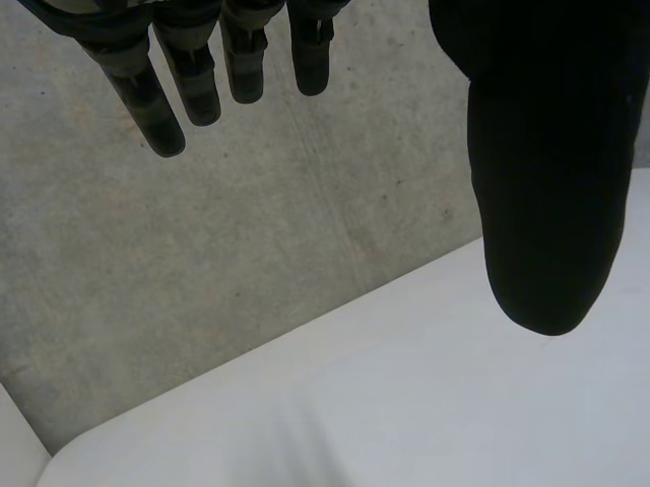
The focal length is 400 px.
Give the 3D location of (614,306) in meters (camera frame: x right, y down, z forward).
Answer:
(0.332, 0.069, 0.454)

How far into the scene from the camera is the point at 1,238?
561 mm

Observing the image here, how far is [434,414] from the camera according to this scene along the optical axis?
395 millimetres

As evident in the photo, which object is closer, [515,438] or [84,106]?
[515,438]

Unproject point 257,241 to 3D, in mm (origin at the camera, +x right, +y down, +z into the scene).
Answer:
(-114, -8, 668)

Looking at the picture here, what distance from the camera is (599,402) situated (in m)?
0.341

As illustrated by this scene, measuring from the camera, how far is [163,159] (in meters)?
0.607

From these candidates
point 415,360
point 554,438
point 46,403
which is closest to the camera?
point 554,438

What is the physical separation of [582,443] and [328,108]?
22.27 inches

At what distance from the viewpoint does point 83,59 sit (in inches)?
21.96

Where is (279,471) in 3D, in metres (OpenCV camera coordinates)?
(-0.047, 0.228, 0.402)

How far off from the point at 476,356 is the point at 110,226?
54.2 centimetres

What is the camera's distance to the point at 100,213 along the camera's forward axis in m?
0.592

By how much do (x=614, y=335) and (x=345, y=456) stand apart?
11.97 inches

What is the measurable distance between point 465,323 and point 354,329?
172mm

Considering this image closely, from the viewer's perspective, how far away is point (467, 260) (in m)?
0.712

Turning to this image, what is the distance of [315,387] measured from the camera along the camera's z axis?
0.518 meters

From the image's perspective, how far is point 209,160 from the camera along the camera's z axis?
0.627 metres

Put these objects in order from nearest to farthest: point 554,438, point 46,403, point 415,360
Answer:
point 554,438
point 415,360
point 46,403

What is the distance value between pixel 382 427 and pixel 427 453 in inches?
2.37

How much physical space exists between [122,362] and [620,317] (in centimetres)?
68.7

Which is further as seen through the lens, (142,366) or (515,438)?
(142,366)
